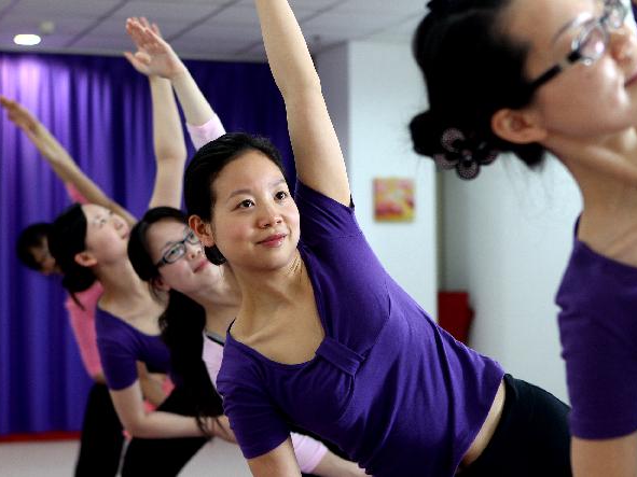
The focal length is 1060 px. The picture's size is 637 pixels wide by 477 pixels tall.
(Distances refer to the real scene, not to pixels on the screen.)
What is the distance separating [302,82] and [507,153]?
66 cm

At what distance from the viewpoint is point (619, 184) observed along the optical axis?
1.17m

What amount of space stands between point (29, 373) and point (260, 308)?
6.06 m

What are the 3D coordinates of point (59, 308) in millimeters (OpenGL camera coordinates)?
(-1879, -509, -7704)

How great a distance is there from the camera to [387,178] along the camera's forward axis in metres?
7.65

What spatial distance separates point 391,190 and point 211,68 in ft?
5.68

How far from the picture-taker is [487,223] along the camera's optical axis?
25.3 ft

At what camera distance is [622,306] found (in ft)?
3.68

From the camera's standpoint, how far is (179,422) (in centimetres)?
355

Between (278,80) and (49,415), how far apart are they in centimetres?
632

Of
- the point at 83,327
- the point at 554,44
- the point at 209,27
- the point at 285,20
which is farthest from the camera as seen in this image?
the point at 209,27

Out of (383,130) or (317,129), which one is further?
(383,130)

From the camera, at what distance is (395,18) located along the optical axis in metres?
6.84

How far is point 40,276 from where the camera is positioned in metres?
7.61

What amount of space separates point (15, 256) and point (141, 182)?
3.46ft

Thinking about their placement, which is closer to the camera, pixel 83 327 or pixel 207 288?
pixel 207 288

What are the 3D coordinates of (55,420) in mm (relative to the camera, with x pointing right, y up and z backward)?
(-1913, -1325, -7716)

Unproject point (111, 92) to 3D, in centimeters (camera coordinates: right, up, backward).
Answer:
(-154, 109, -790)

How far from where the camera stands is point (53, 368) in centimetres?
772

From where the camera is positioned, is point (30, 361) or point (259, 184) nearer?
point (259, 184)

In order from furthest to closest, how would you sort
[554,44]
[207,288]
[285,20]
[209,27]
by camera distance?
[209,27]
[207,288]
[285,20]
[554,44]

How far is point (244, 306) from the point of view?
80.3 inches

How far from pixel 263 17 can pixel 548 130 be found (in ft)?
2.39
